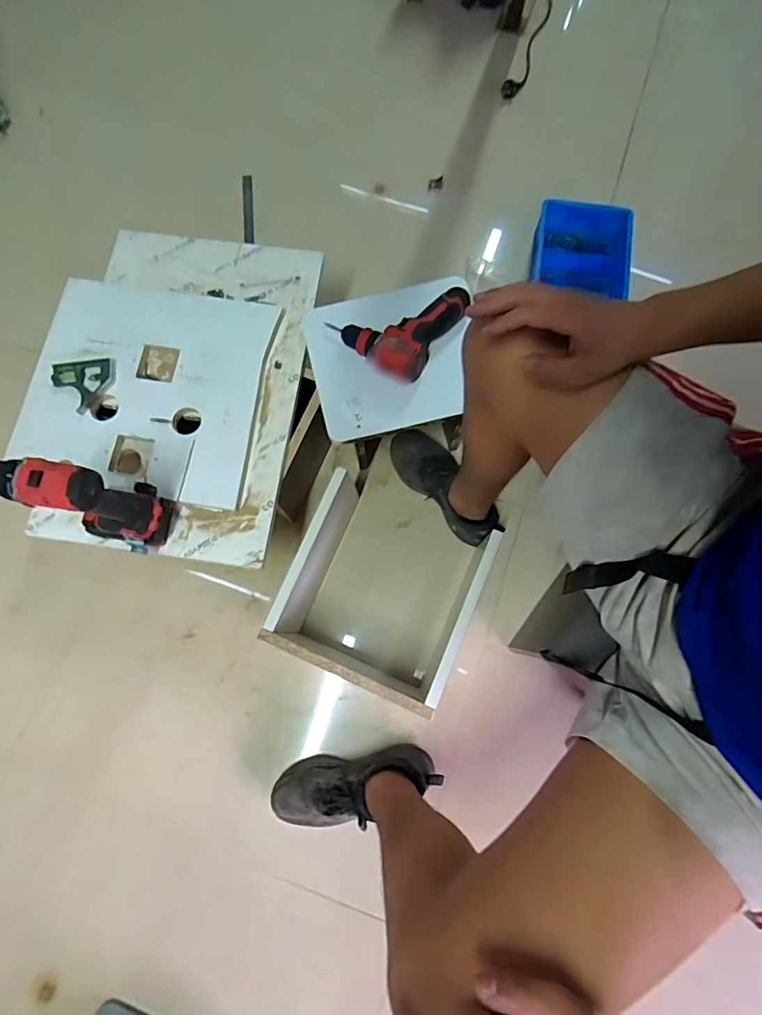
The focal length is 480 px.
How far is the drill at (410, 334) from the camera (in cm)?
83.6
